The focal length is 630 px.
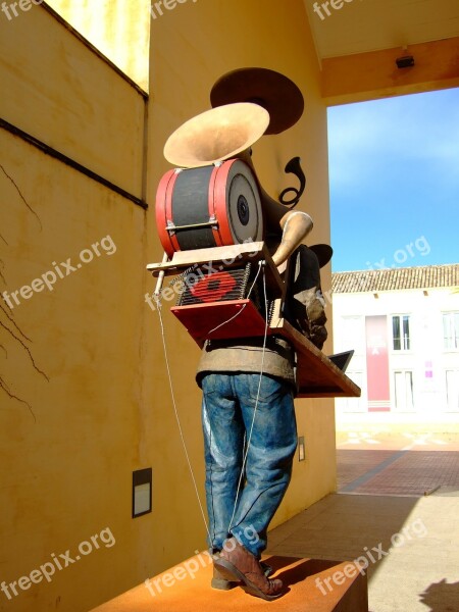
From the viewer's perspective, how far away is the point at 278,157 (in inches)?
299

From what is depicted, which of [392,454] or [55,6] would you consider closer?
[55,6]

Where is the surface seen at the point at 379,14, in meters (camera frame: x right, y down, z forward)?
(2.18, -4.21, 9.05)

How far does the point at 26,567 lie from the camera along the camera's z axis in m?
3.21

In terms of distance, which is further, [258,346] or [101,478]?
[101,478]

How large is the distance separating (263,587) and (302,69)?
795 cm

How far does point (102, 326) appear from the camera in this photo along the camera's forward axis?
3.97 m

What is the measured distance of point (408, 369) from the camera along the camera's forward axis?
25891mm

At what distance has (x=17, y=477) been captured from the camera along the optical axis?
10.5ft

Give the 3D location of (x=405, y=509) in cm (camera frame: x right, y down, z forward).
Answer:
(223, 257, 792)

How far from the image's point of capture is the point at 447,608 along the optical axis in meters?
4.16

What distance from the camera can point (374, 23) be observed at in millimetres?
9227

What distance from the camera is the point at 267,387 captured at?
8.56ft

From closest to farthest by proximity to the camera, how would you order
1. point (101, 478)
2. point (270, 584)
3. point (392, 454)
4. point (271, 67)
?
point (270, 584)
point (101, 478)
point (271, 67)
point (392, 454)

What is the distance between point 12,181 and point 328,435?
24.0 ft

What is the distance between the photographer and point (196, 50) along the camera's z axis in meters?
5.59

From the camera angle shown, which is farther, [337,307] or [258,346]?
[337,307]

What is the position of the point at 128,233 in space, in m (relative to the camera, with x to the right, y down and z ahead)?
(-0.70, -0.50, 4.32)

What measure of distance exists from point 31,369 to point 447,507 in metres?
6.47

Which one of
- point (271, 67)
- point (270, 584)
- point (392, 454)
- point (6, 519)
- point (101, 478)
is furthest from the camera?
point (392, 454)

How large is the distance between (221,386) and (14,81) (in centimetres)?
207

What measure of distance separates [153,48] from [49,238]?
204cm

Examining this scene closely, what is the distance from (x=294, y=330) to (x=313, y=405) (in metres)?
6.40
